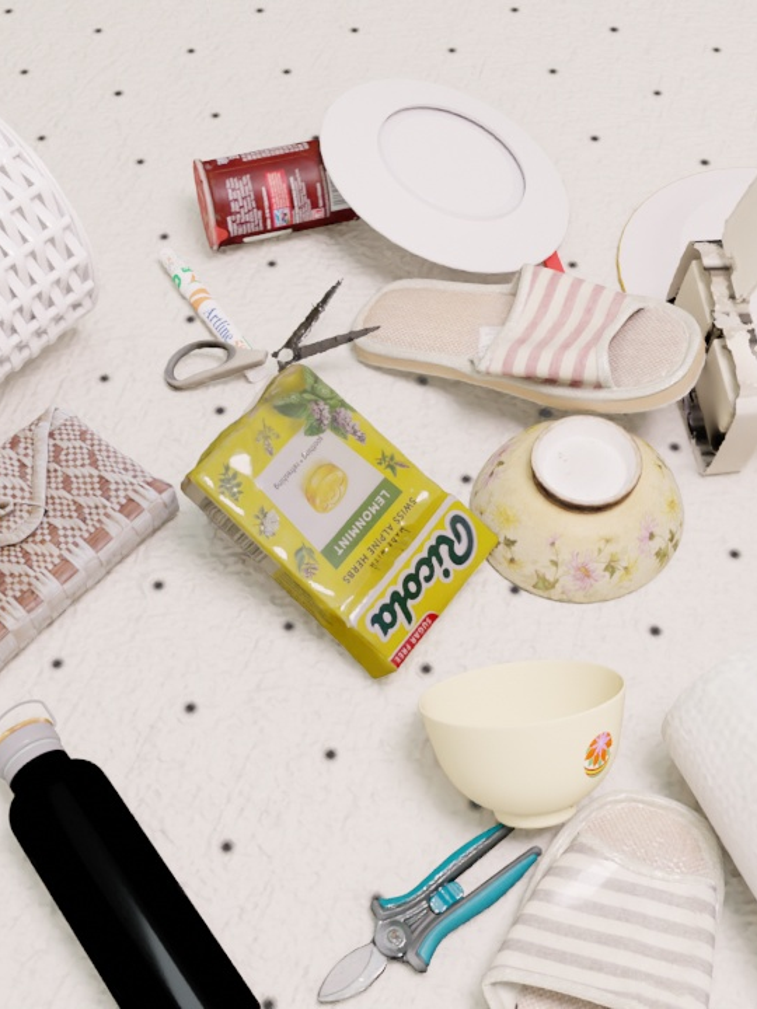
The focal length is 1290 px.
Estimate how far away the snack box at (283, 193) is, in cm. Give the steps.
Edge pixels: (200, 215), (334, 185)
Actual size across the view ≈ 10.8 cm
Apparent size = √((334 - 200)² + (215 - 185)²) = 137 px
Depth = focal length · actual size / apparent size = 1290 · 10.8 / 137 = 101.7 cm
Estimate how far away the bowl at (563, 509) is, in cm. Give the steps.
Edge pixels: (469, 505), (683, 506)
Actual size across the view ≈ 14.2 cm
Apparent size = √((683 - 469)² + (506 - 505)²) = 214 px
Depth = focal length · actual size / apparent size = 1290 · 14.2 / 214 = 85.6 cm
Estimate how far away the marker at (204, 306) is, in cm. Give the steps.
Edge pixels: (162, 249), (239, 351)
Actual size across the view ≈ 9.7 cm
Apparent size = √((239 - 162)² + (351 - 249)²) = 128 px
Depth = focal length · actual size / apparent size = 1290 · 9.7 / 128 = 97.8 cm
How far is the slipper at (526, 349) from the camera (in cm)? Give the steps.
Edge pixels: (372, 297), (700, 375)
Actual size across the view ≈ 23.4 cm
Apparent size = √((700 - 372)² + (375 - 297)²) = 337 px
Depth = focal length · actual size / apparent size = 1290 · 23.4 / 337 = 89.6 cm
